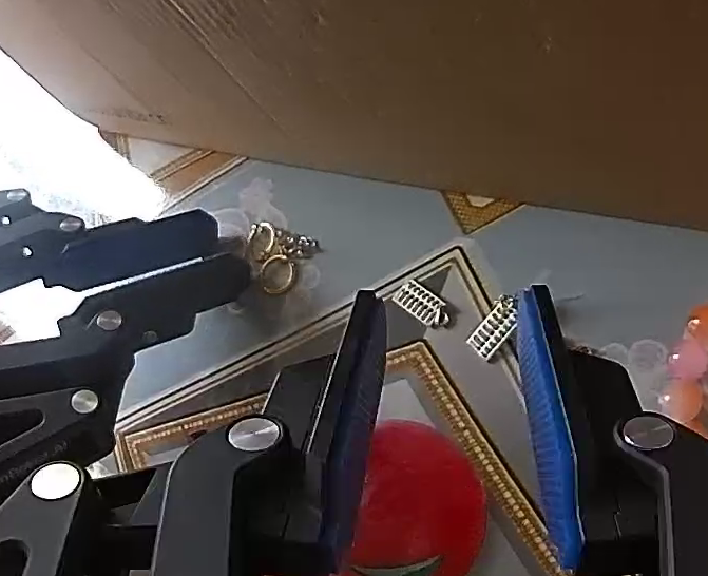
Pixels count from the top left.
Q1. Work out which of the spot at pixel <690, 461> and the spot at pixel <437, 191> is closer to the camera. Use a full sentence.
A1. Of the two, the spot at pixel <690, 461> and the spot at pixel <437, 191>, the one nearest the camera is the spot at pixel <690, 461>.

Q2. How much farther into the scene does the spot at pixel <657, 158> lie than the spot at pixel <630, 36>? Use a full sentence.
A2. How much farther the spot at pixel <657, 158> is than the spot at pixel <630, 36> from the camera: 3.0 centimetres.

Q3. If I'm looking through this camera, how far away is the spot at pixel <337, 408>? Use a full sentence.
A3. The depth at the spot at pixel <337, 408> is 9.3 centimetres.

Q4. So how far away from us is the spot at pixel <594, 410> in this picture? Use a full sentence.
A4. The camera sees the spot at pixel <594, 410> at a depth of 8.8 centimetres.

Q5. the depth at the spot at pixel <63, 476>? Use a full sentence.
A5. The spot at pixel <63, 476> lies at roughly 8.0 centimetres from the camera.

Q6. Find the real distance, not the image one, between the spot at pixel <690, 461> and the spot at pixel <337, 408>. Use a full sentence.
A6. The distance from the spot at pixel <690, 461> to the spot at pixel <337, 408> is 4.9 centimetres.

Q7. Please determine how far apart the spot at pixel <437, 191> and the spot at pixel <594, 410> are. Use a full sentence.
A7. Measured in 3D, the distance from the spot at pixel <437, 191> to the spot at pixel <594, 410> is 10.9 centimetres.

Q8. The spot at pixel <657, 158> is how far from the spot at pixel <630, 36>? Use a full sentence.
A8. A string stretched from the spot at pixel <630, 36> to the spot at pixel <657, 158> would measure 3.8 centimetres.

